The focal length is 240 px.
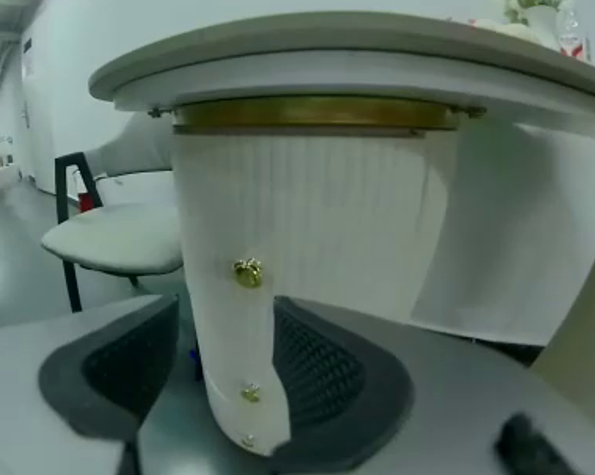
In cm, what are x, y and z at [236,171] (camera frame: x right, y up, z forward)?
(-4.5, 5.0, 17.1)

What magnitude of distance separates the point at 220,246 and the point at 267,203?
0.066 meters

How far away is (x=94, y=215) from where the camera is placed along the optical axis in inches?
21.72

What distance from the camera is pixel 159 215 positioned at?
61.8cm

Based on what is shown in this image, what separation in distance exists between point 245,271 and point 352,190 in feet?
0.359

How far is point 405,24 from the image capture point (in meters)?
0.067

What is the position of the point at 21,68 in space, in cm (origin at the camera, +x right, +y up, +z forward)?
(-330.4, 195.4, 112.0)

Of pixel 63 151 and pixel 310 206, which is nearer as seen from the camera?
pixel 310 206

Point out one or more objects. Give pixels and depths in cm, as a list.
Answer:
- white ribbed pedestal [314, 221]: 18.2 cm

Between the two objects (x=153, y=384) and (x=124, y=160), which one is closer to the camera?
(x=153, y=384)

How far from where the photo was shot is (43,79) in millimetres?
1048

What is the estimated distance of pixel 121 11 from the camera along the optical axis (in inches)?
24.66

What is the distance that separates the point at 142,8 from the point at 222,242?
1262 millimetres

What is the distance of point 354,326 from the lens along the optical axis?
0.085m

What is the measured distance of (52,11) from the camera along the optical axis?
698mm

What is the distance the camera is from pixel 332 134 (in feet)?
0.492

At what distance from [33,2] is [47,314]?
3.325m

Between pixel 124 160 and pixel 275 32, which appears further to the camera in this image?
pixel 124 160
